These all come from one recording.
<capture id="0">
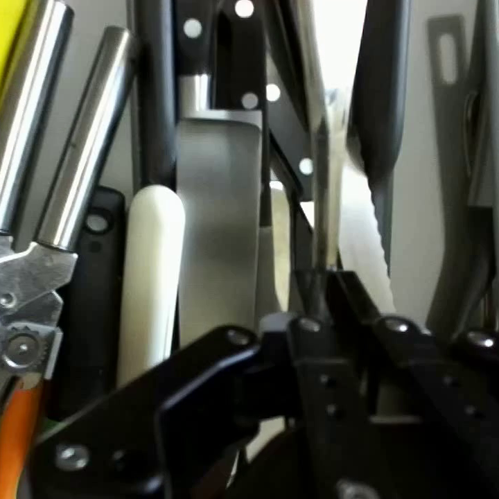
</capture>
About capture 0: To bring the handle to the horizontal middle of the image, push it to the right.
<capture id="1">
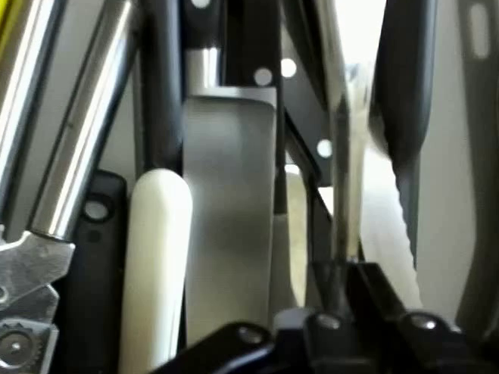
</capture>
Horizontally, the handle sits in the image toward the left.
